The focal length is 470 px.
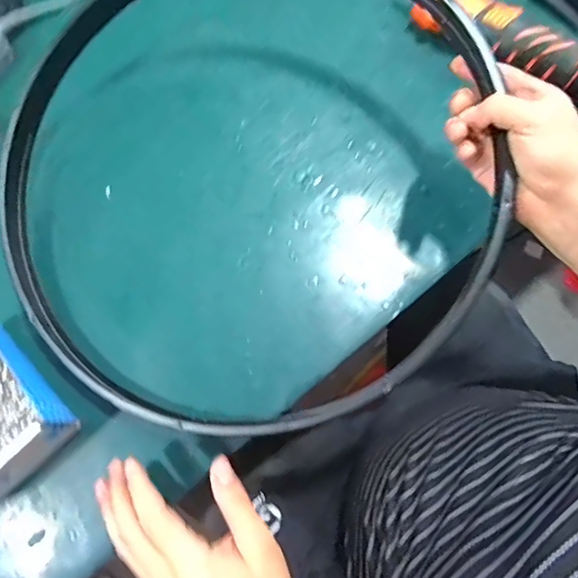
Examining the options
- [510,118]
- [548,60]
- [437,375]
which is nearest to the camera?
[510,118]

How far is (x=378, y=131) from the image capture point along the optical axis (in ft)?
1.65

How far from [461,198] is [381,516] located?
306mm

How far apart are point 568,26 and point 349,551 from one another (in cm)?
55.6

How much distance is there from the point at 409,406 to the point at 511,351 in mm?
152

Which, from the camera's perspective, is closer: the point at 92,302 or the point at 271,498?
the point at 92,302

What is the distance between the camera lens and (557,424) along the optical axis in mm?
370

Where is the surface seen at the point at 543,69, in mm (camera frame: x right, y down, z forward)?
(246, -212, 480)

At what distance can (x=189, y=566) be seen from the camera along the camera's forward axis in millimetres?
308

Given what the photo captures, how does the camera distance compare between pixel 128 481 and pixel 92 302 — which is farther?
pixel 92 302

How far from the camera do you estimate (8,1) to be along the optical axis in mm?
518

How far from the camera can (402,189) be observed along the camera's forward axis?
0.49 metres

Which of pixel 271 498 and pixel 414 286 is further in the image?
pixel 271 498

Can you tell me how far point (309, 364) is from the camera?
1.440 ft

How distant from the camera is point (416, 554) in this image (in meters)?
0.32

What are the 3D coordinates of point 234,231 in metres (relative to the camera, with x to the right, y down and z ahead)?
(-0.057, -0.059, 0.483)

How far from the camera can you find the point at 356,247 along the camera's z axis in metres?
0.47

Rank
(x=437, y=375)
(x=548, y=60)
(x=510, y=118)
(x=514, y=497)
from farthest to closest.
1. (x=437, y=375)
2. (x=548, y=60)
3. (x=510, y=118)
4. (x=514, y=497)

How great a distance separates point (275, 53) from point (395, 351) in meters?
0.44

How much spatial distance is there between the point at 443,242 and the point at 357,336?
0.407 feet

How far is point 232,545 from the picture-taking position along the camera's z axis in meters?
0.33

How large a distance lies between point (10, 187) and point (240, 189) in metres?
0.22

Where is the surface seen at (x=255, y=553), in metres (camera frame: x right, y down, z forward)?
(-0.024, 0.183, 0.323)
